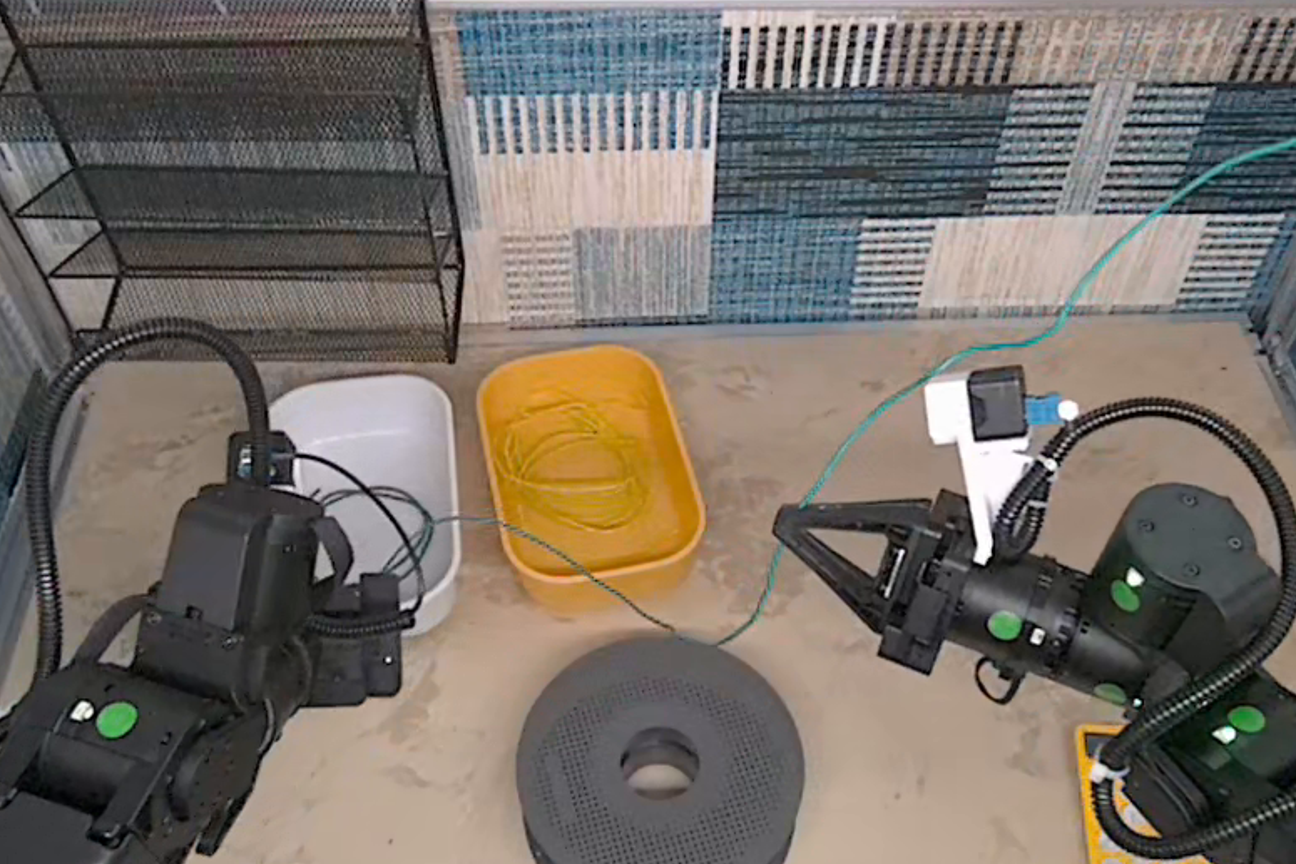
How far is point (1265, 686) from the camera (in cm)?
60.3
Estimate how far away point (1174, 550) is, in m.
0.549
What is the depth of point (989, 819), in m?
0.919
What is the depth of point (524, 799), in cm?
85.9
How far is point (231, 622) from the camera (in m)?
0.540
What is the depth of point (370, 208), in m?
1.169
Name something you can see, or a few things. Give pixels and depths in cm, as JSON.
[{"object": "black wire shelf rack", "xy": [218, 172], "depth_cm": 113.0}]
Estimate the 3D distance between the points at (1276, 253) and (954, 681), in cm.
57.6
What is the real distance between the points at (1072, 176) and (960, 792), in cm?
57.7
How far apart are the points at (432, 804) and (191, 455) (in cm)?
42.2
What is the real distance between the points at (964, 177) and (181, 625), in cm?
86.5
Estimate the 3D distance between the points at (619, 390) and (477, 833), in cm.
41.7
